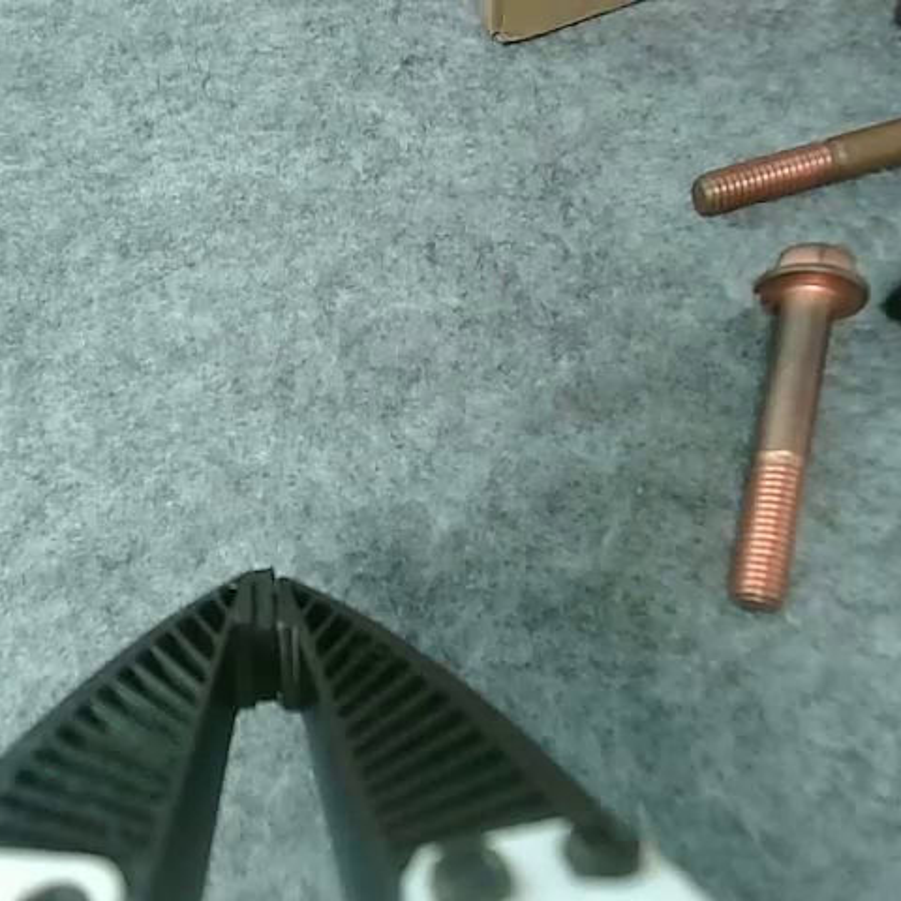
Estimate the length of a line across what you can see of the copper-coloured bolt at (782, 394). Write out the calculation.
Actual size ≈ 7.1 cm
Endpoints: (730, 585), (824, 245)
Size in the image = √((824 - 730)² + (585 - 245)²) = 353 px
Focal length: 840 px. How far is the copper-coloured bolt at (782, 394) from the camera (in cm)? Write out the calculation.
Depth = focal length × actual size / size in the image = 840 × 7.1 / 353 = 16.9 cm
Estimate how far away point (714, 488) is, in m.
0.170
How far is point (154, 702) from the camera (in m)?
0.101
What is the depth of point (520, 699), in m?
0.158
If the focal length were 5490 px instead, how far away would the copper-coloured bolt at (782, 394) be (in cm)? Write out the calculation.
Depth = focal length × actual size / size in the image = 5490 × 7.1 / 353 = 110.4 cm
